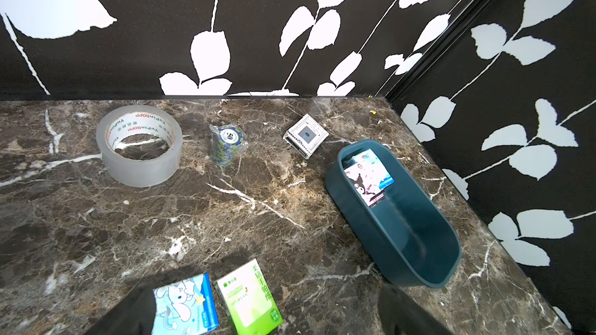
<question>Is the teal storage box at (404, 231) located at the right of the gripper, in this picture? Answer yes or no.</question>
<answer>Yes.</answer>
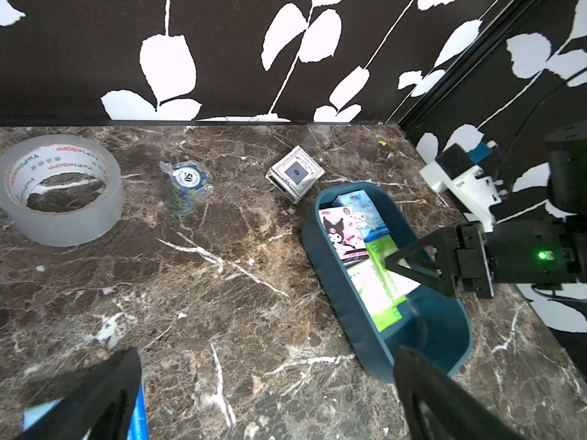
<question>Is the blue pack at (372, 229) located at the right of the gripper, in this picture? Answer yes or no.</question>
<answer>Yes.</answer>
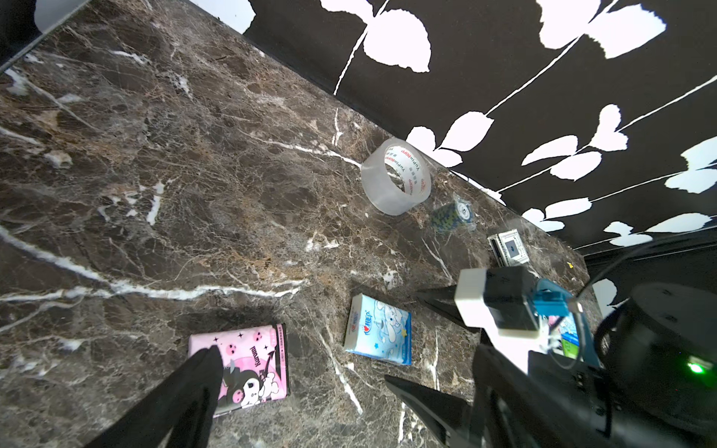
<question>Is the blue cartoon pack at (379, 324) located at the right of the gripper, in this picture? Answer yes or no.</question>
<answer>Yes.</answer>
